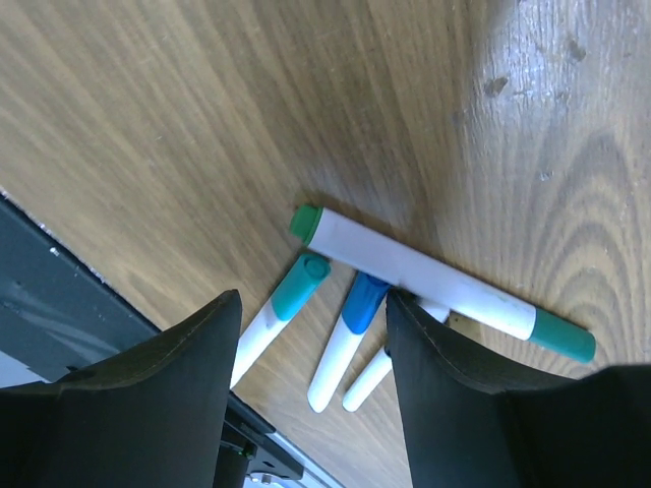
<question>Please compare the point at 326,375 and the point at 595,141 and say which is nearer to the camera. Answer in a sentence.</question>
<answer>The closer one is the point at 595,141.</answer>
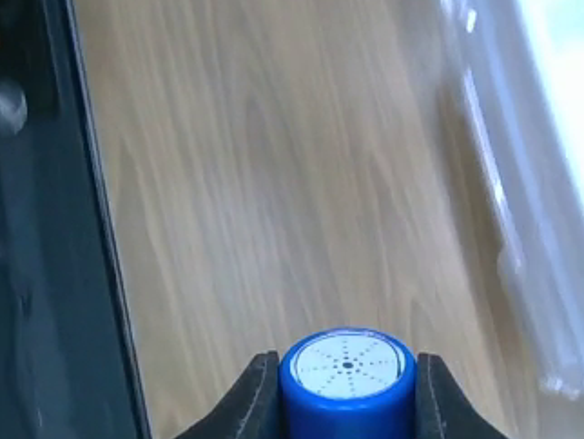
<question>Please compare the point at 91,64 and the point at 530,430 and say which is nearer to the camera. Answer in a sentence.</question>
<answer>The closer one is the point at 530,430.</answer>
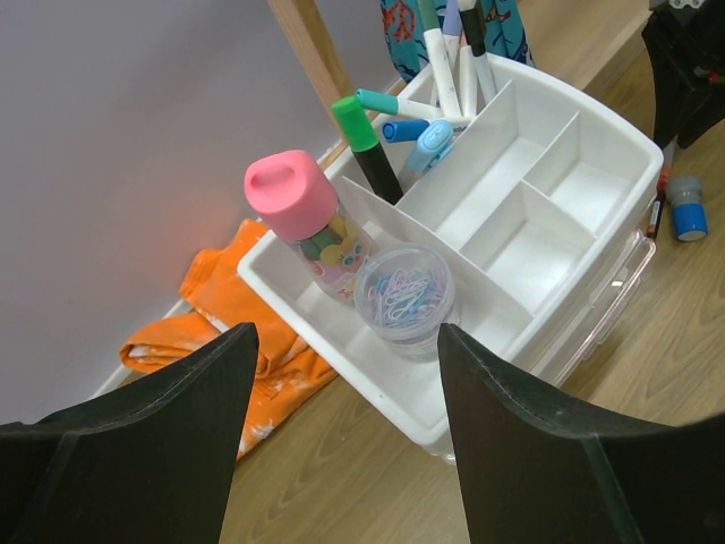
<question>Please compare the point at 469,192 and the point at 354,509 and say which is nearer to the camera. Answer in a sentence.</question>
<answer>The closer one is the point at 469,192.</answer>
